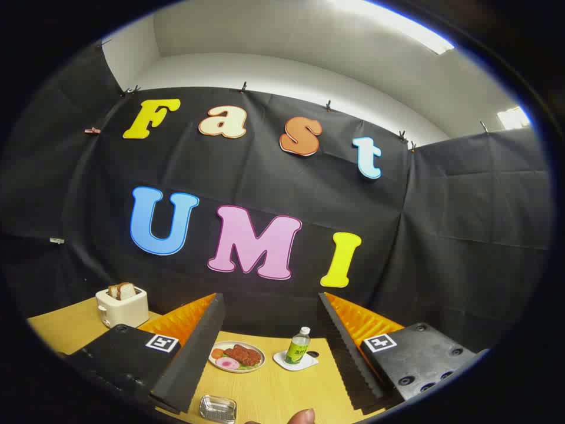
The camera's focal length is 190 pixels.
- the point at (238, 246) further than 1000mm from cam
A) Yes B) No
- B)
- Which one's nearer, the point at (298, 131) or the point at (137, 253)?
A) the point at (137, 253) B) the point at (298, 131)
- A)
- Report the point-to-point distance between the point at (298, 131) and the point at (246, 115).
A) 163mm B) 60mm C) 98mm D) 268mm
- D)
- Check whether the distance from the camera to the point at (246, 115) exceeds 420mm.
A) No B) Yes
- B)
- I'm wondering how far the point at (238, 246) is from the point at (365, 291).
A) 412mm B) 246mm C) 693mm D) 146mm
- C)
